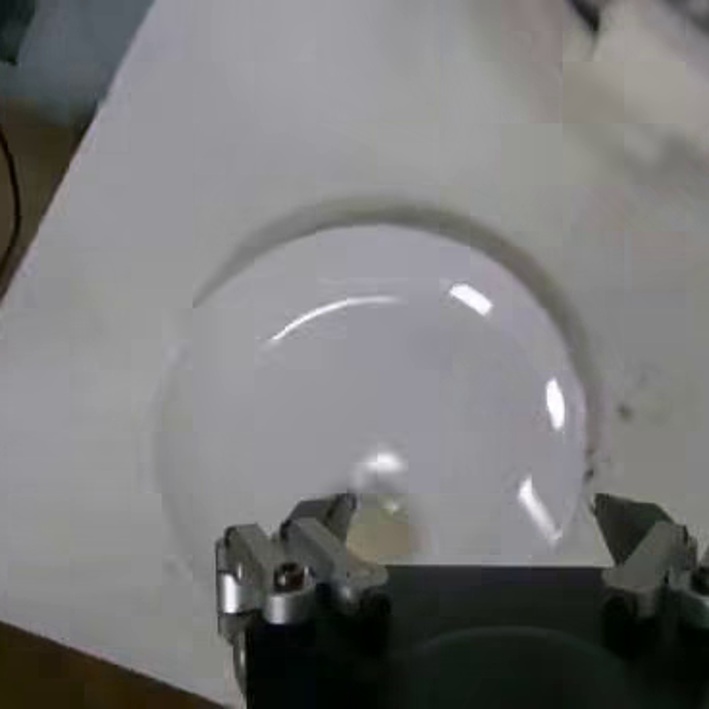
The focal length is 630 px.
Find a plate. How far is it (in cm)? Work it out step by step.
Location: (372, 372)
Edges: (158, 408), (581, 387)
Size in the image = √((581 - 158)² + (408 - 387)²) = 424 px
Actual size ≈ 30.5 cm
Distance from the camera = focal length × actual size / size in the image = 630 × 30.5 / 424 = 45.3 cm
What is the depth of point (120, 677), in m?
1.109
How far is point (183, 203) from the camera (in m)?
0.438
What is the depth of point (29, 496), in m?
0.441
